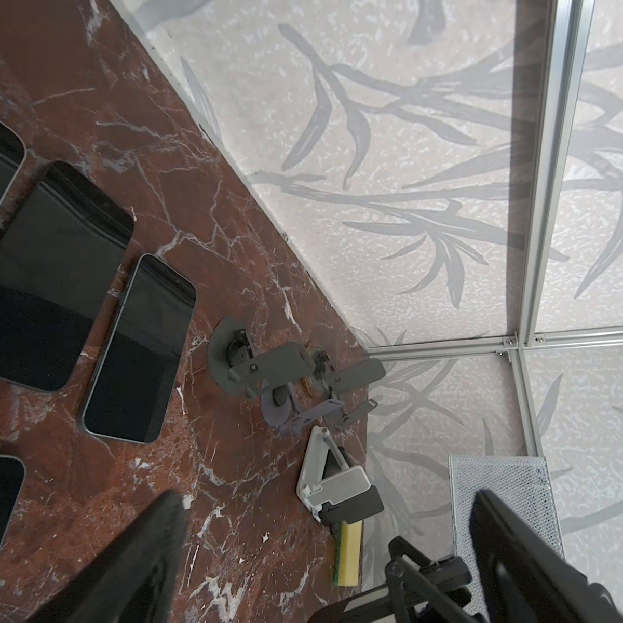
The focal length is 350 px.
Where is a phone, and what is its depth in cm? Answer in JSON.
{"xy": [123, 411], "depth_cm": 28.4}
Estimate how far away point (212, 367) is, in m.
0.389
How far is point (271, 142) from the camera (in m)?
0.477
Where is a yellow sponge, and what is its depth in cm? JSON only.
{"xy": [348, 543], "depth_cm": 63.3}
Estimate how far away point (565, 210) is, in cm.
53.7
